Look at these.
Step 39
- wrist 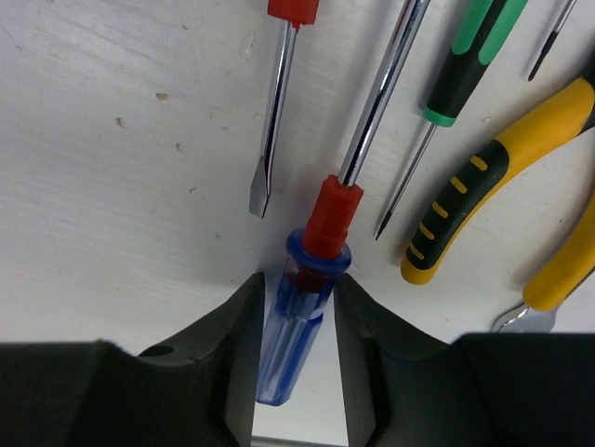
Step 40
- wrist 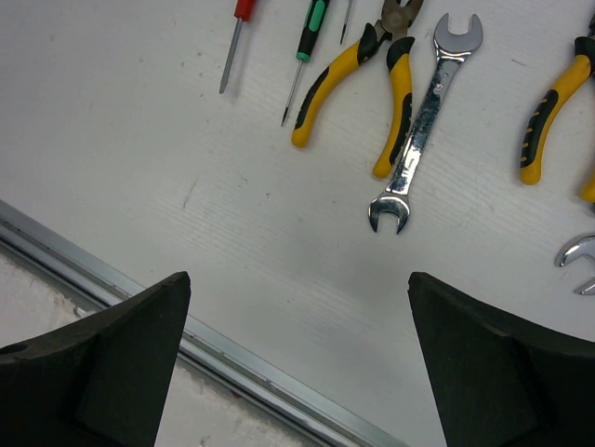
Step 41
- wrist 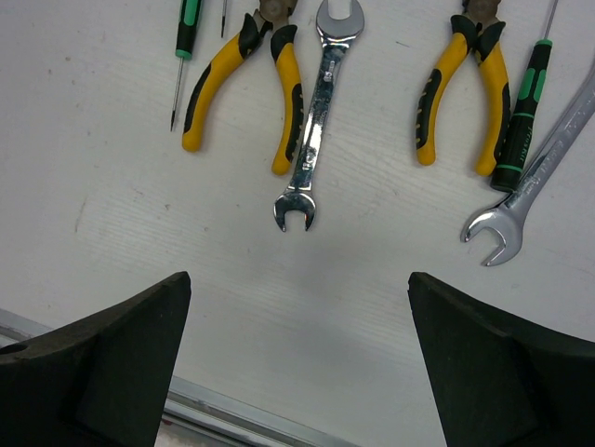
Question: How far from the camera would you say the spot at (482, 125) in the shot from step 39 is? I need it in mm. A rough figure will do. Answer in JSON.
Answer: {"value_mm": 119}

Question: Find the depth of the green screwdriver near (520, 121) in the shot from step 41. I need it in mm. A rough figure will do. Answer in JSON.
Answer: {"value_mm": 228}

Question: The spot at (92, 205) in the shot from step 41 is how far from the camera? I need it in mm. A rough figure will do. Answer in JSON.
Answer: {"value_mm": 256}

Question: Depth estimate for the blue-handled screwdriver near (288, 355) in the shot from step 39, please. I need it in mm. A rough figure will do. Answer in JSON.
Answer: {"value_mm": 147}

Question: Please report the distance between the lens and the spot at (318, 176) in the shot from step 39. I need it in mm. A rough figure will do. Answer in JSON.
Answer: {"value_mm": 124}

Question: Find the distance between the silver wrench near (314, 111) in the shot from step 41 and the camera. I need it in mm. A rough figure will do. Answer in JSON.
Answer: {"value_mm": 242}

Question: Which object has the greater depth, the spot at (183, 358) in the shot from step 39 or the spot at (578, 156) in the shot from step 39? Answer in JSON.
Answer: {"value": "spot at (578, 156) in the shot from step 39"}

